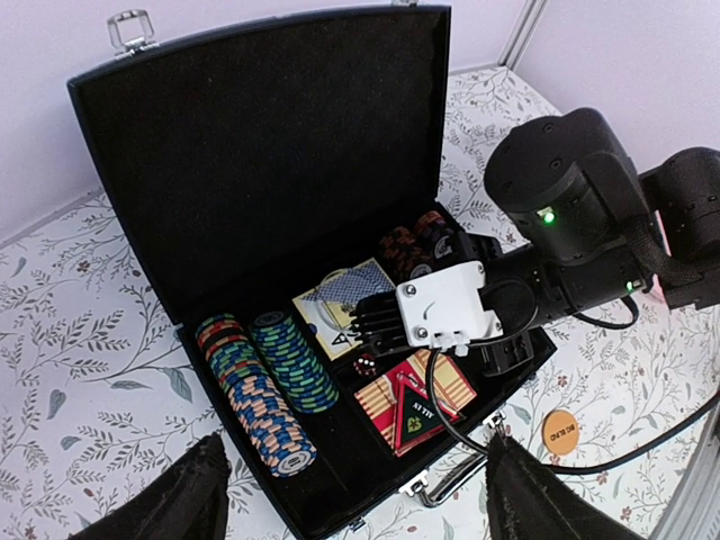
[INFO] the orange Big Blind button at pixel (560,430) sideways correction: Right 8.3 inches.
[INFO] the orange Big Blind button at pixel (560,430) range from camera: 13.1 inches.
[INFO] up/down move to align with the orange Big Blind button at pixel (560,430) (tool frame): Down 8.3 inches.
